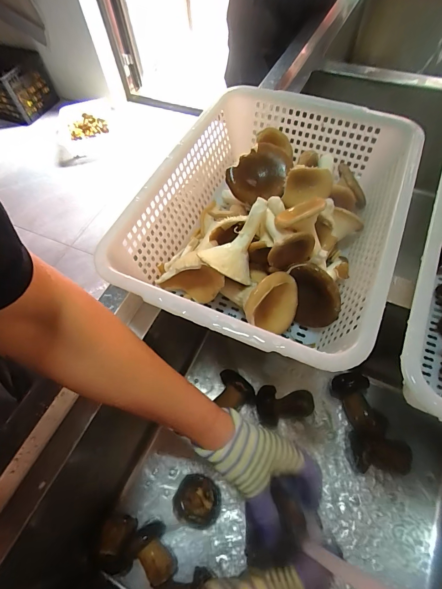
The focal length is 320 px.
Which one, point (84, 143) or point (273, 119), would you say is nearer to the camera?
point (273, 119)

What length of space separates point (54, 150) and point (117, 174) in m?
0.479

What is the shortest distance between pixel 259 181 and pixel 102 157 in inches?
70.42

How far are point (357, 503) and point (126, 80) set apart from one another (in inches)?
100.70

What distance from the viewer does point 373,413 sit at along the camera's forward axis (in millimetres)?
588

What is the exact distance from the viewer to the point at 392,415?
0.569 metres

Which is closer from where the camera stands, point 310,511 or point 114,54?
point 310,511

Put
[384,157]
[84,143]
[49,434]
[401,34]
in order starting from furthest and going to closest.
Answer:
[84,143]
[401,34]
[384,157]
[49,434]

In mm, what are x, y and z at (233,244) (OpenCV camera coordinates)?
(15, -62, 392)

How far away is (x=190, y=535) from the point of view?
1.713ft

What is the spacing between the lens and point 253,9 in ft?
2.880

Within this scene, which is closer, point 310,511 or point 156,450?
point 310,511

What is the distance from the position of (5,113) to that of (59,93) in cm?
37.7

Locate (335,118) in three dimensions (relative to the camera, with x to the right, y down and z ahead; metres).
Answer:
(0.167, -0.258, 0.465)

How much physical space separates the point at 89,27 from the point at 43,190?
3.758 feet

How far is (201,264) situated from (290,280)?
108 millimetres

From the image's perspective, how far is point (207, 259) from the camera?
373mm

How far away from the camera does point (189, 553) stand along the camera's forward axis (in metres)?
0.508

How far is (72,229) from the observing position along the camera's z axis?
1650 millimetres

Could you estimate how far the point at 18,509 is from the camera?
1.087 ft

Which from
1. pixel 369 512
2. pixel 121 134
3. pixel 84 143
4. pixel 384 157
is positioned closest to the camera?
pixel 384 157

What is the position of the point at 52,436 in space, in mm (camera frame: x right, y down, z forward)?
(-193, 162, 364)

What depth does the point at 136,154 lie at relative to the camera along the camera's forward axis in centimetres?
213.5
